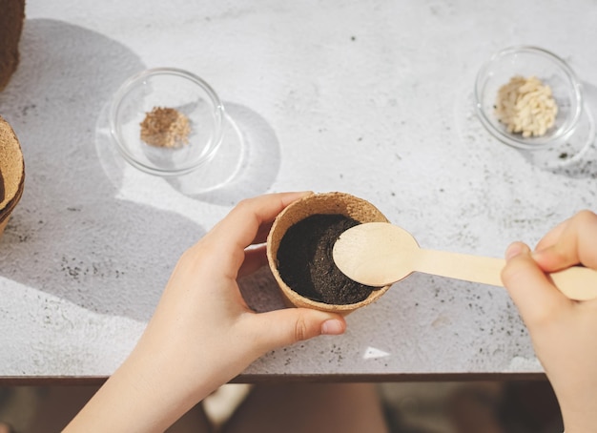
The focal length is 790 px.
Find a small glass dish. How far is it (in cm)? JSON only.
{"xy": [176, 99], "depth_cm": 55.3}
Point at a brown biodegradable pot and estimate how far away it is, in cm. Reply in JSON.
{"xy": [305, 212], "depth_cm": 46.4}
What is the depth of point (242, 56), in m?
0.560
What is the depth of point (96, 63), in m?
0.552
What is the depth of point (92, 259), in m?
0.521
